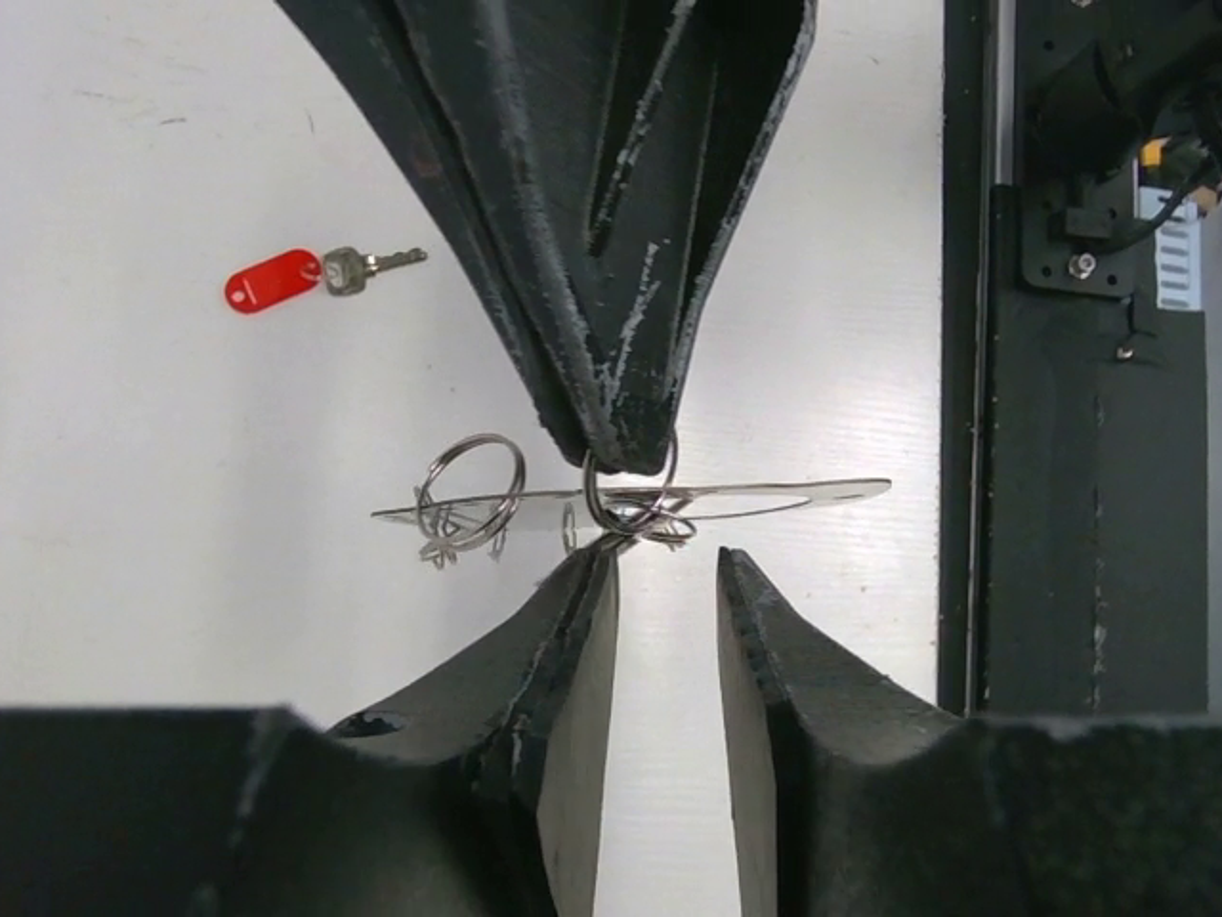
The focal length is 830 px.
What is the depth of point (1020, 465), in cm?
45.2
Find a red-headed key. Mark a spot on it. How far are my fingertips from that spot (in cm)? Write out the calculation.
Where the fingertips would meet: at (664, 568), depth ~ 14.9 cm
Red-headed key: at (277, 277), depth ~ 41.8 cm
Forward = object depth - fingertip depth = 41.8 - 14.9 = 26.9 cm
Right of the fingertips ~ -19.9 cm
Down from the fingertips ~ -11.3 cm
Total distance = sqrt(forward**2 + right**2 + down**2) = sqrt(26.9**2 + (-19.9)**2 + (-11.3)**2) = 35.3 cm
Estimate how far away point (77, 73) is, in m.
0.421
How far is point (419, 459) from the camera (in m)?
0.417
